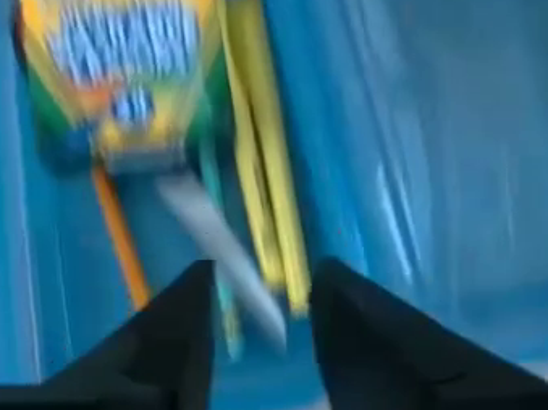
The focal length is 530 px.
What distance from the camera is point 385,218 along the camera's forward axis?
204mm

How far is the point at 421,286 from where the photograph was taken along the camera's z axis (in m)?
0.198

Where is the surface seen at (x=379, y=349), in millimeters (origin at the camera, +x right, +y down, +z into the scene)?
(14, 20, 74)

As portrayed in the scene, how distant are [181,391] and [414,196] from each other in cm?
16.0

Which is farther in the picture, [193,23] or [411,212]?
[411,212]

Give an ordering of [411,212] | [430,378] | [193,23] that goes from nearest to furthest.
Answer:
[430,378]
[193,23]
[411,212]

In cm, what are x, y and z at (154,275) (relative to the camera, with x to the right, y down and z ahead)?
(-4.9, 2.9, 21.2)

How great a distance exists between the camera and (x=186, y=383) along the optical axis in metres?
0.065

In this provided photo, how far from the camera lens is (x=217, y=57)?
0.184m

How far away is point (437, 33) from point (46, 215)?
0.182m

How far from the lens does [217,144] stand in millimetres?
208

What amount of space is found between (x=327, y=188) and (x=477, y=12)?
96 millimetres

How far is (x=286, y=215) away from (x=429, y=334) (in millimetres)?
126

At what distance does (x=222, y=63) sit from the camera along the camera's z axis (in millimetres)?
185

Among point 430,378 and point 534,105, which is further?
point 534,105

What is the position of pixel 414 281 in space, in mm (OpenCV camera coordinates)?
(50, 28, 199)

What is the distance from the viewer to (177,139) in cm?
17.9

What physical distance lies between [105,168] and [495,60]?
0.155m

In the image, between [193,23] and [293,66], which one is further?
[293,66]

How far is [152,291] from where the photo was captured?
0.210m

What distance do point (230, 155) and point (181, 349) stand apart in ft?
0.480

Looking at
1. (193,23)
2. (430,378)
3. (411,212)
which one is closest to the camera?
(430,378)

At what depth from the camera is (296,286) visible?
195mm
